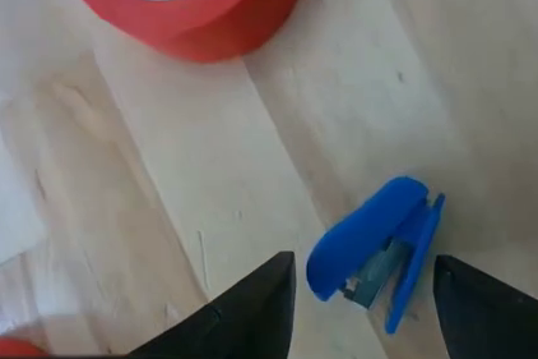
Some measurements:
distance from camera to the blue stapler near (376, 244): 10.9 centimeters
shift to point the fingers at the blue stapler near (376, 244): right: 0.3 centimeters, up: 0.7 centimeters
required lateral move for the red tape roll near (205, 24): left
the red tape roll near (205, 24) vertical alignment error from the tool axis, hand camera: up: 6.1 centimeters
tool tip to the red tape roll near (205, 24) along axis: 1.3 centimeters
